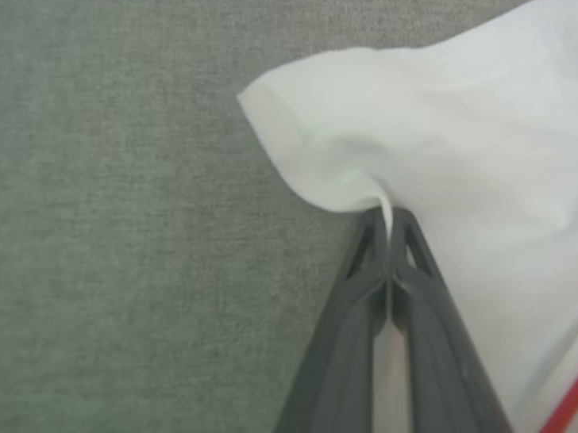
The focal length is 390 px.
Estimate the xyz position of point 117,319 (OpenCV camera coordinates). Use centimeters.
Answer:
(-3.9, 2.4, 9.9)

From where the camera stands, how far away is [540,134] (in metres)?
0.098

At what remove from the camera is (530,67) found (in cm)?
10.3

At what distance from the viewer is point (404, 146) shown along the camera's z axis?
9.8 cm

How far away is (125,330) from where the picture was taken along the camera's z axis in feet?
0.321

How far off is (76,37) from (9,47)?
0.72 inches

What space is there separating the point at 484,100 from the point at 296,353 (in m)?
0.086

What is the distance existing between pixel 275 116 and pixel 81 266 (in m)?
0.060

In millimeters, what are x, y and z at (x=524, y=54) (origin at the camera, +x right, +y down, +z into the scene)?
(71, -50, 103)

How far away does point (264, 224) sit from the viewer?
0.329 feet

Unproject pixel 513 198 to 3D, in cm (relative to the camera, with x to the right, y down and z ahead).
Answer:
(6.0, -0.5, 9.4)

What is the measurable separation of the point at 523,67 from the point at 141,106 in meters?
0.110

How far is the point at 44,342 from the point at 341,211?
75 millimetres

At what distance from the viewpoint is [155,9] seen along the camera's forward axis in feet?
0.393

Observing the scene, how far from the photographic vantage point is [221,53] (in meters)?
0.114

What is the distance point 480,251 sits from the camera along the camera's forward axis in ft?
0.303

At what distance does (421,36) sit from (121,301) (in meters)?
0.109

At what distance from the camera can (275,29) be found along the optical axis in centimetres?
11.4

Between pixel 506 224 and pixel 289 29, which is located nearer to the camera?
pixel 506 224

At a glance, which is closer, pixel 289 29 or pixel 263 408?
pixel 263 408
